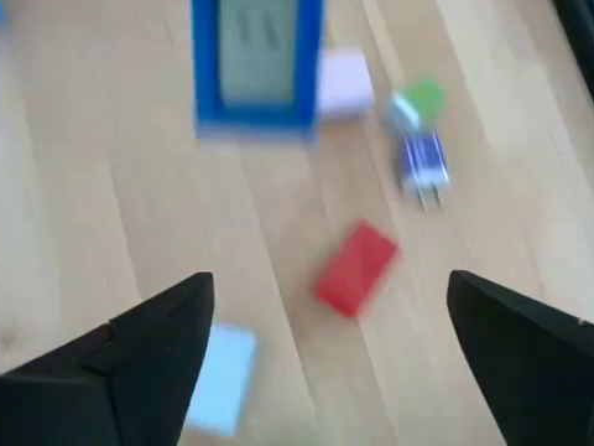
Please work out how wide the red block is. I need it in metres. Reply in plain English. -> Looks like 0.034 meters.
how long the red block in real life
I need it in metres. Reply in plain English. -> It measures roughly 0.059 meters.
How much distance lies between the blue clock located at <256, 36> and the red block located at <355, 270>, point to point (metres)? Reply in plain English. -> Just about 0.197 meters.
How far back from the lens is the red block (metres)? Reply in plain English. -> The camera is 0.276 meters from the red block.
